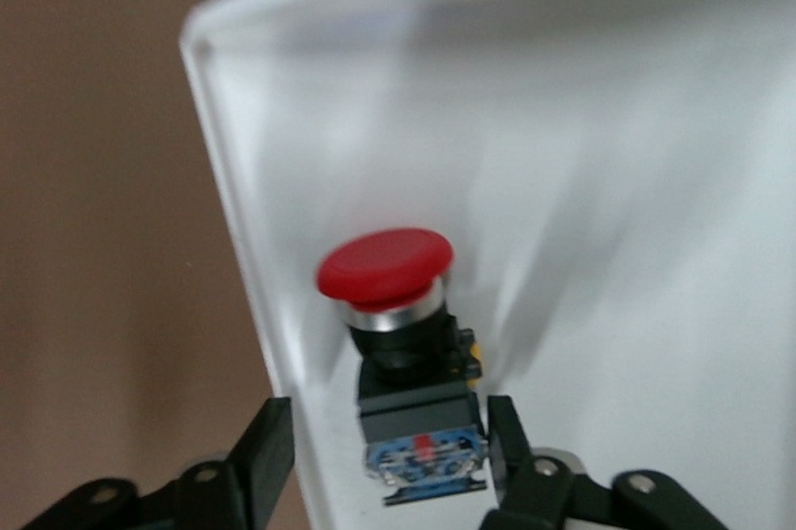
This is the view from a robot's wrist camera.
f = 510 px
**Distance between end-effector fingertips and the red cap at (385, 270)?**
around 49 millimetres

